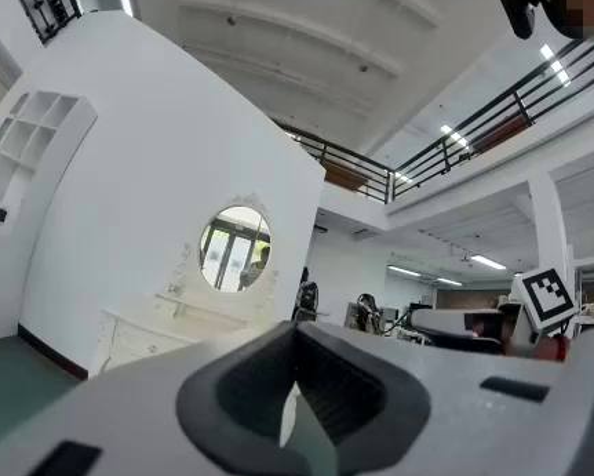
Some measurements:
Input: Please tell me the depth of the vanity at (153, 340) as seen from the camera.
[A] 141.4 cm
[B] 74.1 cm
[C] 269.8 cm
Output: [B]
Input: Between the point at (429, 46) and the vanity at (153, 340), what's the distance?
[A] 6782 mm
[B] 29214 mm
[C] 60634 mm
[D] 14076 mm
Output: [A]
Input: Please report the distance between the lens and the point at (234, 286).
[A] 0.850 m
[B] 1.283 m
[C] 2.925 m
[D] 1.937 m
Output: [B]
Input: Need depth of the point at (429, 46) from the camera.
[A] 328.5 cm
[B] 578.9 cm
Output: [A]
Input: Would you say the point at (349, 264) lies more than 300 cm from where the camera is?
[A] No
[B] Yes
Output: [B]
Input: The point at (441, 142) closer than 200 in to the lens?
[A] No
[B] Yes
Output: [B]
